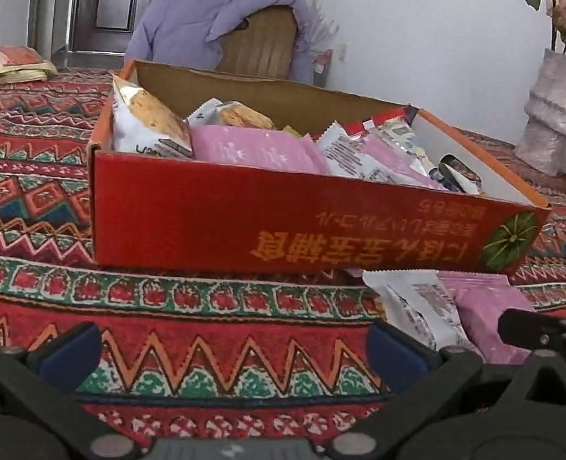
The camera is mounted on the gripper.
Comparing how far the surface at (308, 216) and the surface at (340, 33) are from the camera, the farther is the surface at (340, 33).
The distance between the lens and the surface at (205, 59) is 1113 millimetres.
The surface at (93, 56) is at a depth of 3745 millimetres.
